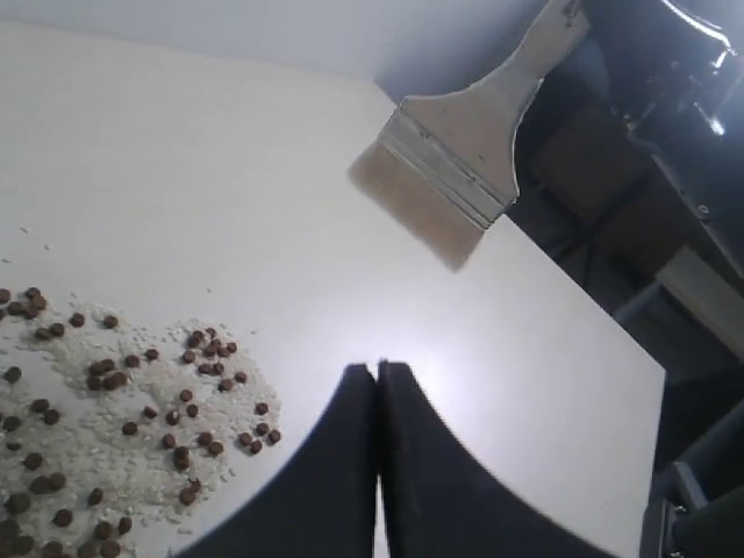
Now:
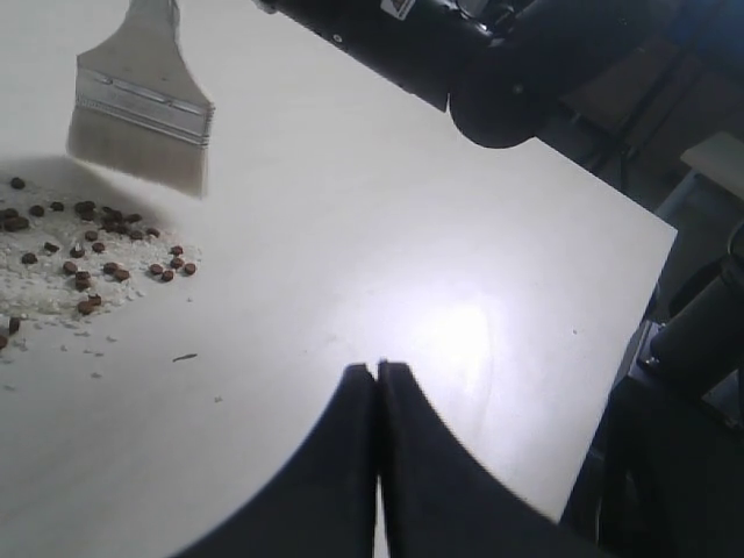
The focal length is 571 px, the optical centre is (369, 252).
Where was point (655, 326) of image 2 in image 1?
[672, 507]
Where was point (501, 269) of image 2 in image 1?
[534, 424]
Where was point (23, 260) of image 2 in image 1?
[124, 431]
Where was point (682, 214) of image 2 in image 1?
[641, 321]
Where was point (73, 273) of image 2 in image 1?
[172, 448]
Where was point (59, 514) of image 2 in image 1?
out of view
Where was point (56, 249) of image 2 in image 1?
[154, 415]
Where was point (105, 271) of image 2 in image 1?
[200, 443]
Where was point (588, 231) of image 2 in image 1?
[597, 374]
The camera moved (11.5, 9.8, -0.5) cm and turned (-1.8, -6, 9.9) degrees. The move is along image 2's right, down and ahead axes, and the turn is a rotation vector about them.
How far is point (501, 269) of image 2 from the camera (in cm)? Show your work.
Match in image 1: (534, 424)
Lens distortion: small
With the camera's turn undone = (534, 424) rotated by (1.8, 6, -9.9) degrees = (626, 374)
Disparity in x = 626 - 501 = 125 px
Pixels from centre = 626 - 369 = 257 px
Depth = (focal length * move right - pixels from centre * move ahead) / disparity = (571 * 11.5 - 257 * (-0.5)) / 125 = (6566.5 - (-128.5)) / 125 = 6695 / 125 = 53.6 cm
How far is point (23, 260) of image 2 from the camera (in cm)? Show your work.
Match in image 1: (124, 431)
Lens distortion: small
With the camera's turn undone = (124, 431) rotated by (1.8, 6, -9.9) degrees = (225, 438)
Disparity in x = 225 - 23 = 202 px
Pixels from centre = 225 - 369 = -144 px
Depth = (focal length * move right - pixels from centre * move ahead) / disparity = (571 * 11.5 - (-144) * (-0.5)) / 202 = (6566.5 - 72) / 202 = 6494.5 / 202 = 32.2 cm
